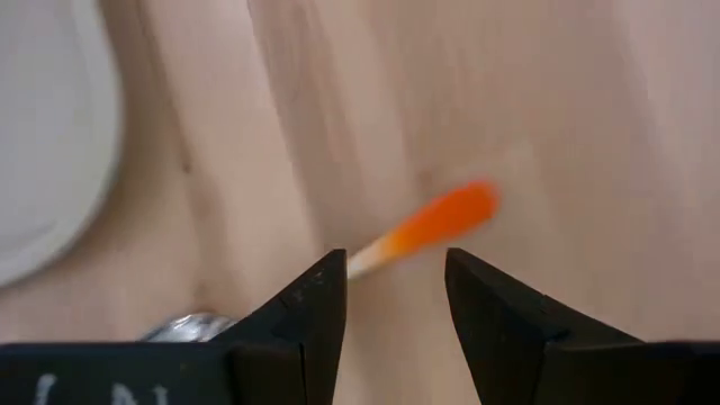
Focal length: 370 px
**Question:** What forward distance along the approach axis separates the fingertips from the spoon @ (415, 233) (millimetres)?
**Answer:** 45 millimeters

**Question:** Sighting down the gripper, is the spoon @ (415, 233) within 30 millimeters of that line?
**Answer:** yes

